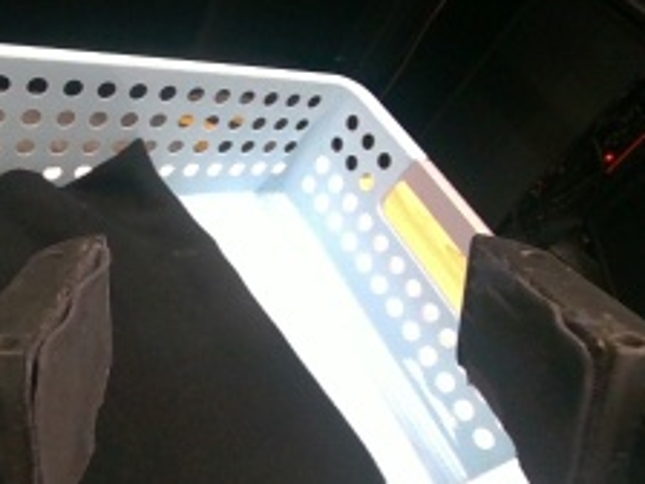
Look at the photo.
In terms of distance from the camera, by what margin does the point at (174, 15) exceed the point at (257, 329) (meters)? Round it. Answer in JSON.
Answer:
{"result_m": 0.84}
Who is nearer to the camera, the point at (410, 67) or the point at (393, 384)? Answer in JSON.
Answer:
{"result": "point at (393, 384)"}
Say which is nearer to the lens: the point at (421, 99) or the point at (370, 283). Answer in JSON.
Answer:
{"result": "point at (370, 283)"}
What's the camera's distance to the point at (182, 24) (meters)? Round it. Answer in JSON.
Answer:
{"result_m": 1.13}
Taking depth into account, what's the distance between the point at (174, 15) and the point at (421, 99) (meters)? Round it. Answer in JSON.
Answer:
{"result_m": 0.57}
